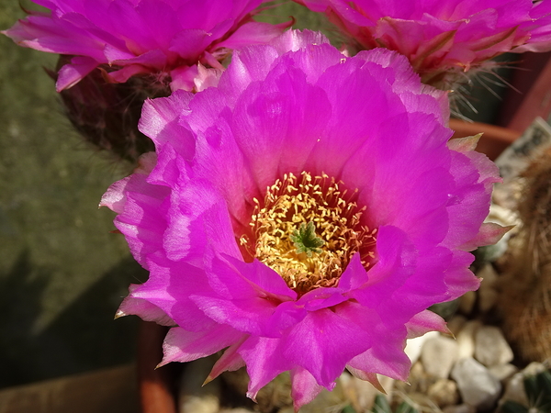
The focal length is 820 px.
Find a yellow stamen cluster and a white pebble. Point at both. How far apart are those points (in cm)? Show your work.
Yellow stamen cluster: at (300, 216), depth ~ 19.1 cm
White pebble: at (439, 356), depth ~ 22.8 cm
Gap across the image ~ 5.6 cm
Depth gap = 22.8 - 19.1 = 3.7 cm
Straight-line distance = sqrt(gap across the image**2 + depth gap**2) = sqrt(5.6**2 + 3.7**2) = 6.7 cm
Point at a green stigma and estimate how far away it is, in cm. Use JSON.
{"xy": [307, 239], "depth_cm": 17.8}
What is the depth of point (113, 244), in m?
0.301
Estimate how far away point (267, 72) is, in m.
0.152
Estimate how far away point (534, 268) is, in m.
0.216
